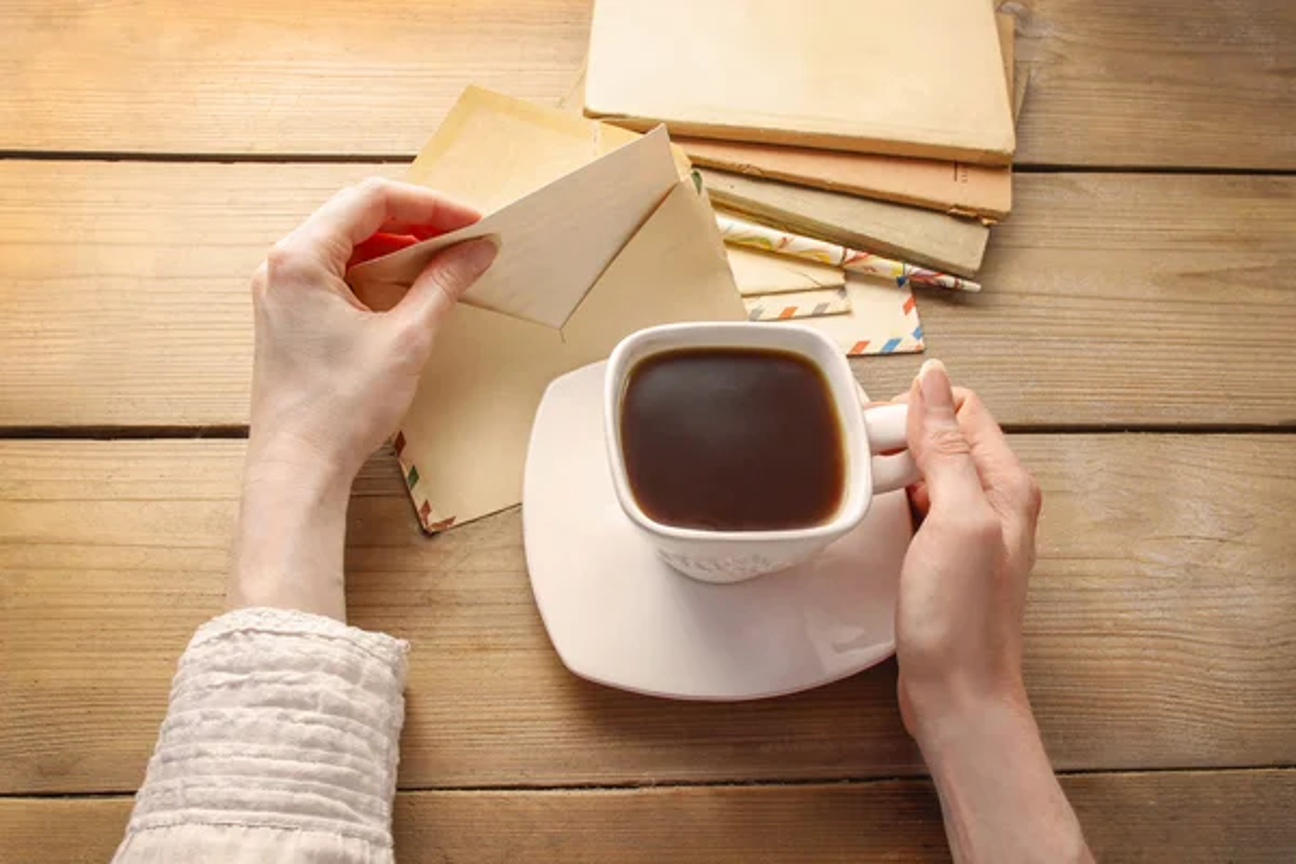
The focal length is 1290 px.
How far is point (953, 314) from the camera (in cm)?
55.5
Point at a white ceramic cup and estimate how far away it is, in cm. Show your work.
Position in the image: (763, 543)
Edge pixels: (605, 430), (916, 474)
Apparent size = sqrt((916 - 605)^2 + (474 - 430)^2) = 314 px
True size: about 10.7 cm
Depth = focal length * true size / apparent size = 1290 * 10.7 / 314 = 44.0 cm
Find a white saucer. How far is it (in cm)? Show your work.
Position in the image: (679, 610)
Edge pixels: (523, 515), (886, 657)
Apparent size = sqrt((886 - 523)^2 + (657 - 515)^2) = 390 px
True size: about 14.1 cm
Depth = focal length * true size / apparent size = 1290 * 14.1 / 390 = 46.6 cm
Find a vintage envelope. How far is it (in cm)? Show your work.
Position in the image: (538, 284)
Edge pixels: (422, 521), (621, 132)
Apparent size = sqrt((621 - 422)^2 + (521 - 132)^2) = 437 px
True size: about 17.6 cm
Depth = focal length * true size / apparent size = 1290 * 17.6 / 437 = 52.0 cm
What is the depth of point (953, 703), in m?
0.457
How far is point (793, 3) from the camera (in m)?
0.586
